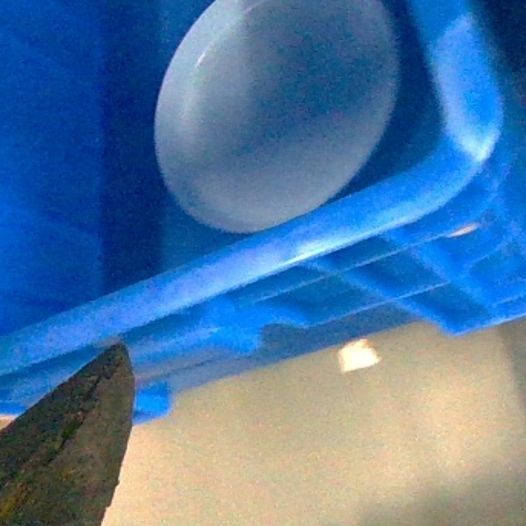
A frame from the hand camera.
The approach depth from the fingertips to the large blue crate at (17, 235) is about 0.26 m.
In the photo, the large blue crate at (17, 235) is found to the left of the gripper.
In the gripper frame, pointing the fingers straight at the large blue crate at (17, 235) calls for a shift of 0.22 m to the left and 0.13 m down.
